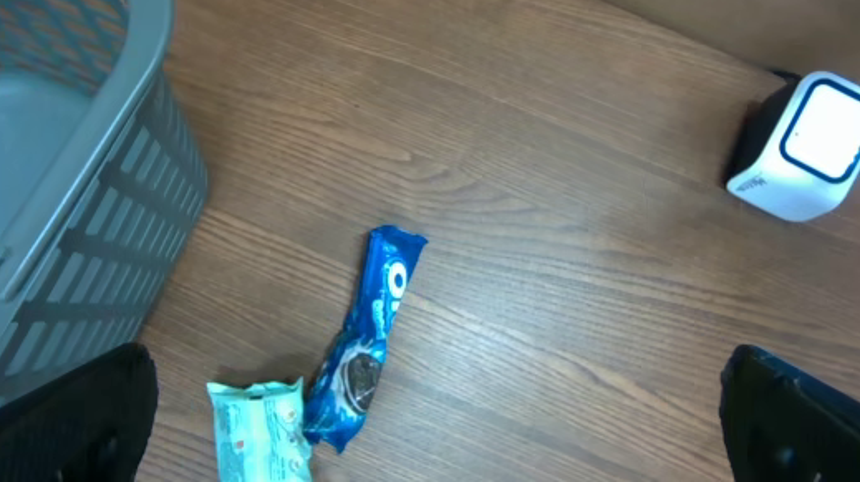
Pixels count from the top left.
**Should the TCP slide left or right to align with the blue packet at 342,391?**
Left.

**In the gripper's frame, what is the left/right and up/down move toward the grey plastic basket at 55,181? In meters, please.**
Left 0.151 m, down 0.020 m.

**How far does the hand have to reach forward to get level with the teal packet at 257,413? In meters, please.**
0.222 m.

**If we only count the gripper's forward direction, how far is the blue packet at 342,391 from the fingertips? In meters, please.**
0.241 m.

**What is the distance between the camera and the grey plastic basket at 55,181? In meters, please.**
0.214 m.

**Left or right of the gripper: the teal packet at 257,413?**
Left.

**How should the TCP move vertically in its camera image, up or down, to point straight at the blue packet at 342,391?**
Down.

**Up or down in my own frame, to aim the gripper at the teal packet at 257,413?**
Down.

